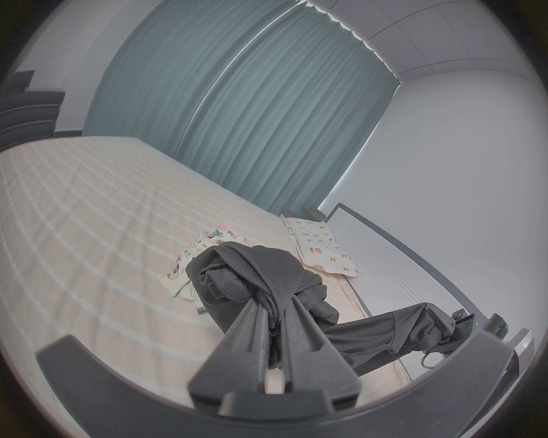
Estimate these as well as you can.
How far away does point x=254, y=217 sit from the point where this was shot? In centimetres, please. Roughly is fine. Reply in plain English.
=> Relative to the camera, point x=254, y=217 sits at a depth of 102 cm.
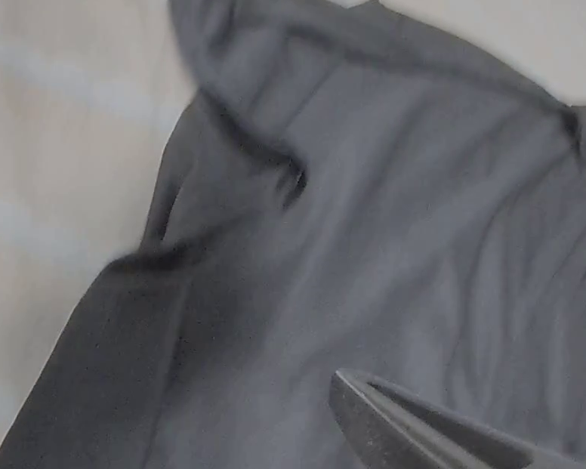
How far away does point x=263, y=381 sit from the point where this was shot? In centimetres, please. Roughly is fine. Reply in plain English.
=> Relative to the camera, point x=263, y=381 sits at a depth of 20 cm.
